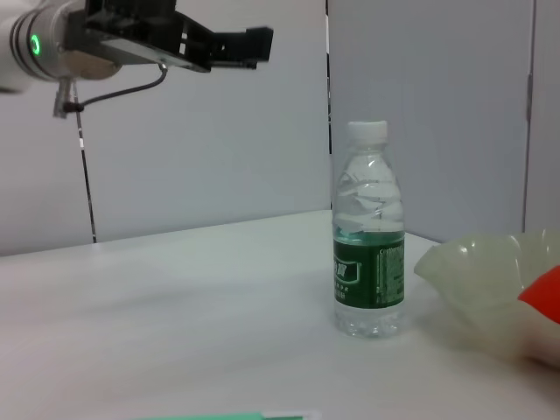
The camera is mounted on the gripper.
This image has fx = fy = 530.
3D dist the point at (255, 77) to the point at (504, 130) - 412 mm
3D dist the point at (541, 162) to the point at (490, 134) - 73 mm
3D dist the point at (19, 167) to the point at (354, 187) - 539 mm
